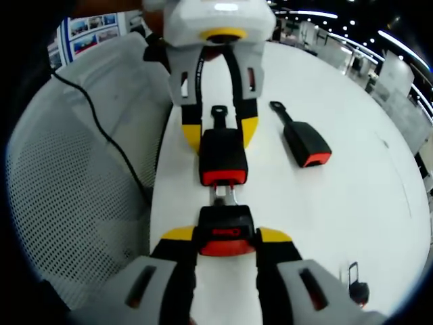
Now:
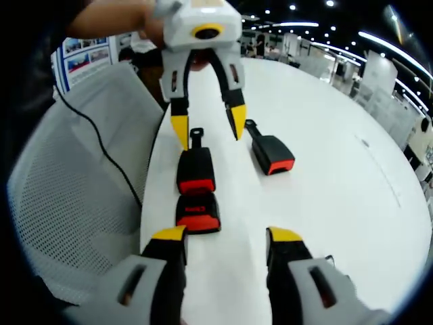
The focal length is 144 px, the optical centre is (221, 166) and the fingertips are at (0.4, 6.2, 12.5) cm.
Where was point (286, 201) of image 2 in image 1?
[320, 199]
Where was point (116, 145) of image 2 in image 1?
[123, 126]
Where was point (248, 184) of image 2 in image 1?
[281, 176]
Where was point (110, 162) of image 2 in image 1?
[114, 147]
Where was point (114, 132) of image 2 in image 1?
[121, 110]
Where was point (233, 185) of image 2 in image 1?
[263, 176]
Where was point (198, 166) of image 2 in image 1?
[225, 154]
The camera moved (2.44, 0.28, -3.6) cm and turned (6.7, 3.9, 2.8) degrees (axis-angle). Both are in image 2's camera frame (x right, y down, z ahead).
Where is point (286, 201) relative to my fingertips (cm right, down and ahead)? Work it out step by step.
Match in image 1: (320, 199)
Lens distortion: too large to triangulate
Depth by eye: about 18.4 cm
Right of the camera: about 9.2 cm
Down from the camera: about 4.9 cm
Offset = (right, down, depth) - fingertips = (9.2, 4.9, 18.4) - (0.4, 6.2, 12.5) = (8.8, -1.3, 5.9) cm
Between the fingers? no
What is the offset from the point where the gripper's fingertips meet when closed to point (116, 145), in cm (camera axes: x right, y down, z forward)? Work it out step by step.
Match in image 1: (123, 126)
Lens distortion: too large to triangulate
Depth by eye: about 18.9 cm
Right of the camera: about -17.4 cm
Down from the camera: about -3.4 cm
Offset = (right, down, depth) - fingertips = (-17.4, -3.4, 18.9) - (0.4, 6.2, 12.5) = (-17.8, -9.6, 6.4) cm
Between the fingers? no
